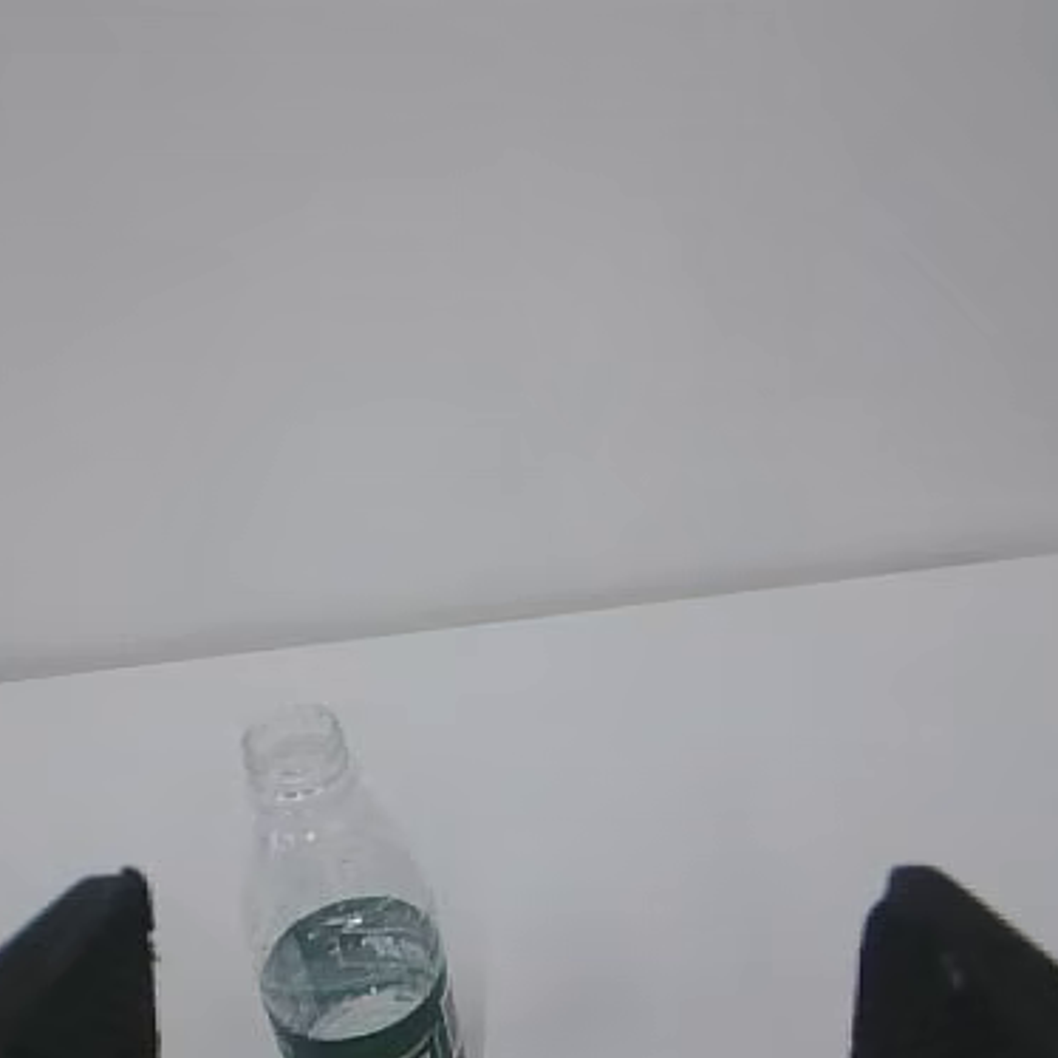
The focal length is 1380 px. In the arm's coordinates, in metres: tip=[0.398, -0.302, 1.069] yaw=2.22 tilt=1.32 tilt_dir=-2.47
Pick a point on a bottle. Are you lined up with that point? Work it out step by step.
Bottle: pixel (352, 974)
Where the gripper would land if lowered straight down: below the image
Offset right in the image ≈ -0.057 m
Offset up in the image ≈ 0.179 m
Image right, in the arm's axes = (cos(yaw), sin(yaw)) = (cos(2.22), sin(2.22)) = (-0.605, 0.797)
Image up, in the arm's axes = (-sin(yaw), cos(yaw)) = (-0.797, -0.605)
Move = offset right · image right + offset up · image up = -0.057 · (-0.605, 0.797) + 0.179 · (-0.797, -0.605) = (-0.108, -0.154) m
New position = tip + move = (0.398, -0.302) + (-0.108, -0.154) = (0.290, -0.456) m
Length of the move = √((-0.108)² + (-0.154)²) = 0.188 m
Lined up (within 0.02 m)? 0.188 ≥ 0.02, so no
